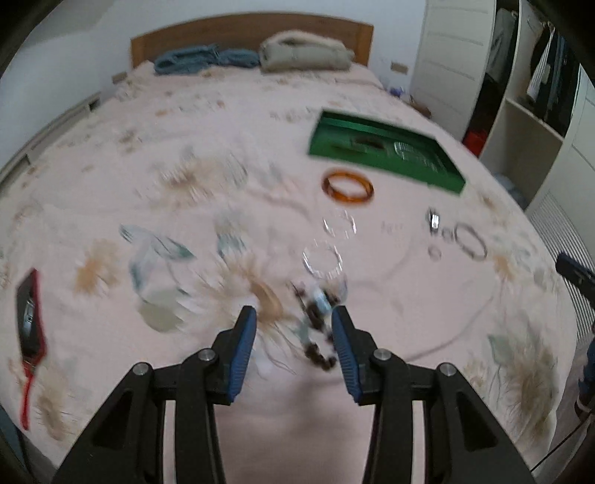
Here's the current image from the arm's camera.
Query: How far is the point at (424, 273) from me, looking through this camera? Roughly is fine. Tell me briefly.
Result: Around 231 mm.
Query: Measure how far the point at (382, 326) and the point at (112, 163) are from each other. Roughly is fine. Tell me briefly.
Result: Looks like 564 mm.
Query: Farther one, the point at (418, 76) or the point at (382, 326)? Answer in a sentence.
Result: The point at (418, 76) is further.
Query: Which of the point at (254, 268) and the point at (451, 163) is at the greater distance from the camera? Tell me briefly.
Result: The point at (451, 163), I'd say.
Query: How much distance separates the camera from the point at (112, 163)? Roughly is fine. Answer in a sentence.
Result: It's roughly 350 mm from the lens.
Query: Could you work out the distance between the point at (433, 196) and the point at (451, 163)? Roughly is fine. Tell me briefly.
Result: Roughly 141 mm.
Query: Depth of the point at (433, 196) from the viewer? Roughly is fine. Answer in a sentence.
Result: It's about 332 mm away.
